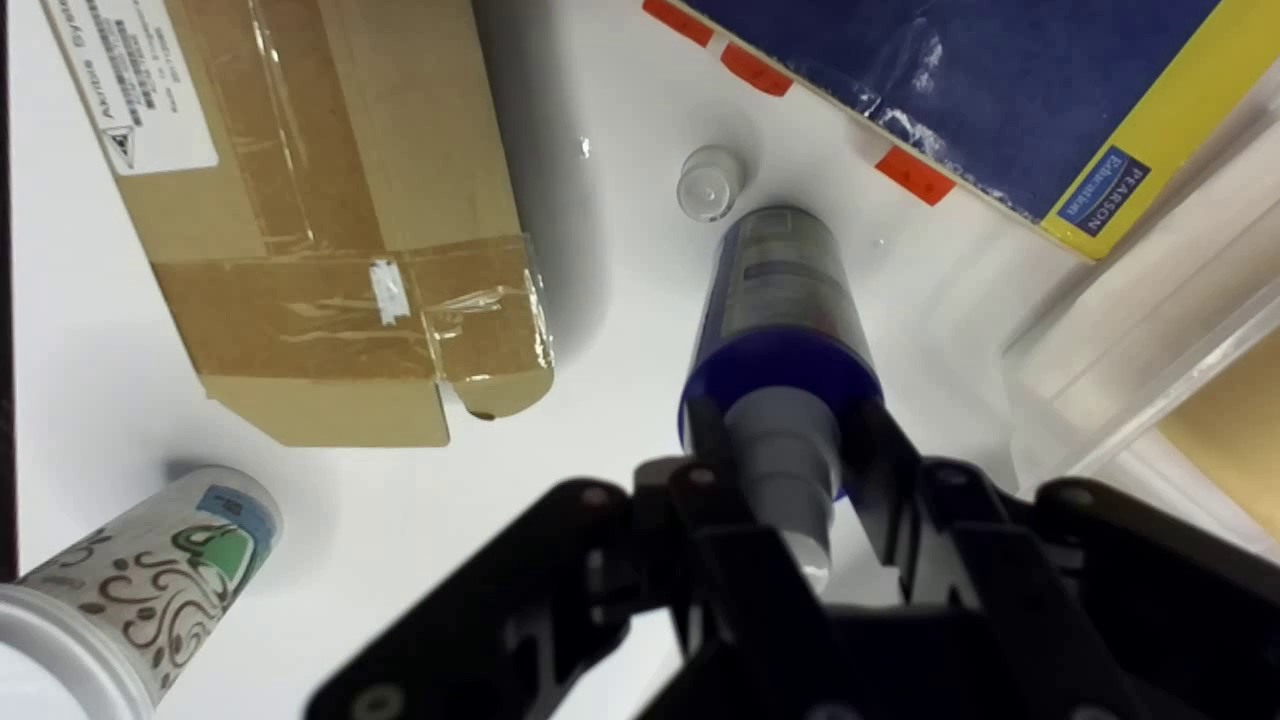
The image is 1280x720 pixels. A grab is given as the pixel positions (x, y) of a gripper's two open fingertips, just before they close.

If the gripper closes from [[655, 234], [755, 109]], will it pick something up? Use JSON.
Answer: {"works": true}

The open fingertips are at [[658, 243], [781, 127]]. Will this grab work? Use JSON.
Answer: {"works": true}

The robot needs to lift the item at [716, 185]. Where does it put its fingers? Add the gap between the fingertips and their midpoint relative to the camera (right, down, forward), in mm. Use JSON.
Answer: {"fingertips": [[665, 226], [756, 131]], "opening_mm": 50, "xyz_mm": [25, -70, 284]}

